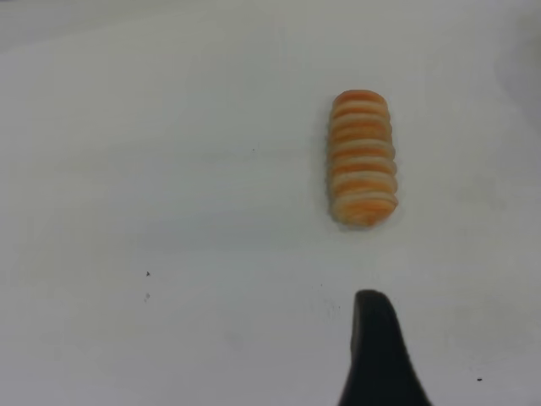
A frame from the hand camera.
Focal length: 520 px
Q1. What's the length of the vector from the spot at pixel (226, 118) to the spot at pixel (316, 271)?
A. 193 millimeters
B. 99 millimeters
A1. A

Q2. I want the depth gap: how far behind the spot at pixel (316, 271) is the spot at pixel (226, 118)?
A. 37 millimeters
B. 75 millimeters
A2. B

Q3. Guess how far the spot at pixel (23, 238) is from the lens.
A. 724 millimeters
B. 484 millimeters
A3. B

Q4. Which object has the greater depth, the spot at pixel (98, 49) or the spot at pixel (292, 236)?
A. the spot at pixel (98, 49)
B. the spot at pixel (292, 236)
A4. A

